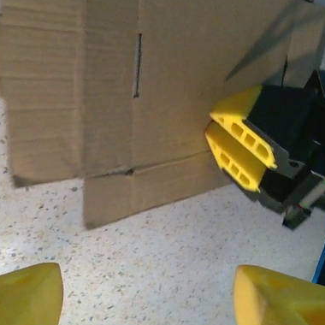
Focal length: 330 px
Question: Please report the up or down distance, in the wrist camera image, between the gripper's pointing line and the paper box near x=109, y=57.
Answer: 3.6 centimeters up

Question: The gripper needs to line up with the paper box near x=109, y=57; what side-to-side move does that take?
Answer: 2.4 centimeters left

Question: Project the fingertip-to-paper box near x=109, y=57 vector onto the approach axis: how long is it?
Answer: 14.1 centimeters

